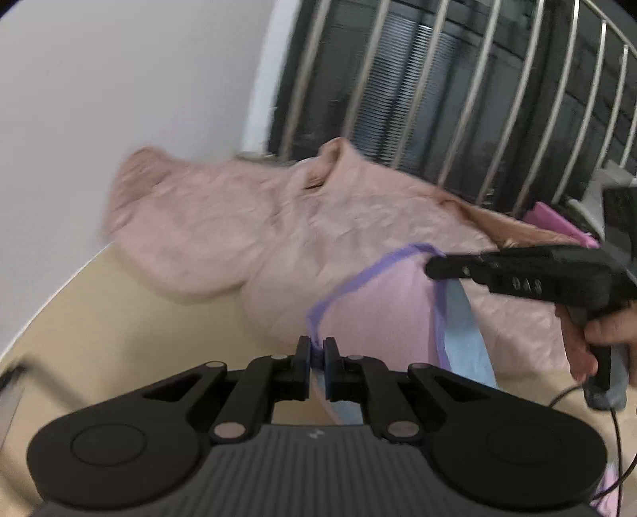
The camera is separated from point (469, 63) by 574 mm.
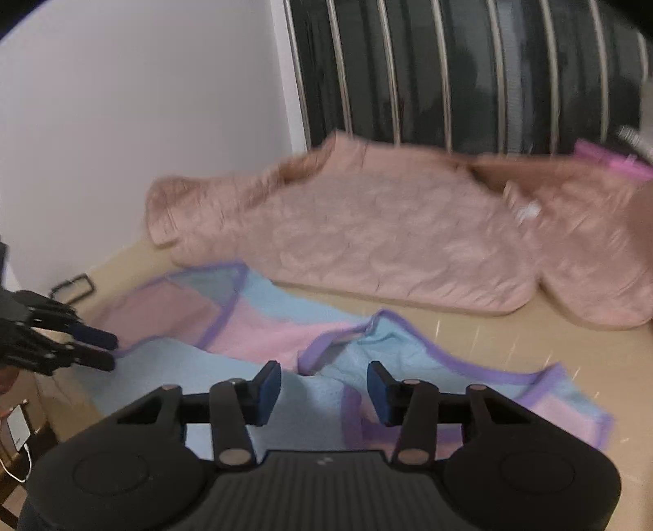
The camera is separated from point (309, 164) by 686 mm.
